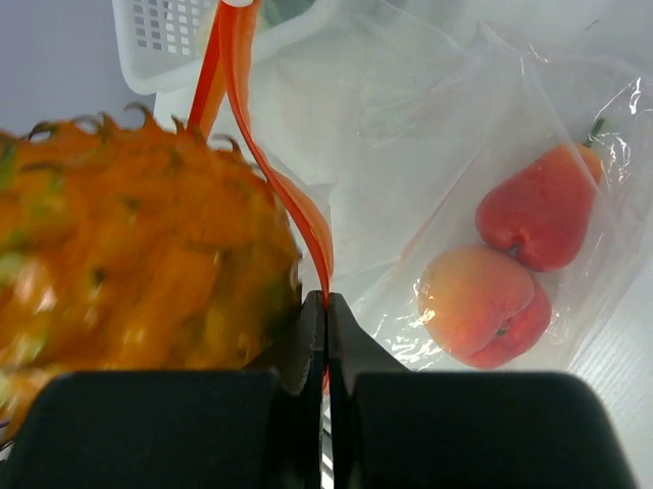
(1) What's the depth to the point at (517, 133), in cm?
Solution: Around 27 centimetres.
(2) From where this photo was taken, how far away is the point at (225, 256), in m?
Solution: Around 0.11 metres.
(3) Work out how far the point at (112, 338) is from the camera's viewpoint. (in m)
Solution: Around 0.10 metres.
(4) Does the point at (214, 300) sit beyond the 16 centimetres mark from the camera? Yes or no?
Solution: No.
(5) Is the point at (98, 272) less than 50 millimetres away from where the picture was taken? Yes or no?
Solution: No.
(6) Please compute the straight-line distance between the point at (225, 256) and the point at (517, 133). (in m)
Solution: Around 0.24 metres.
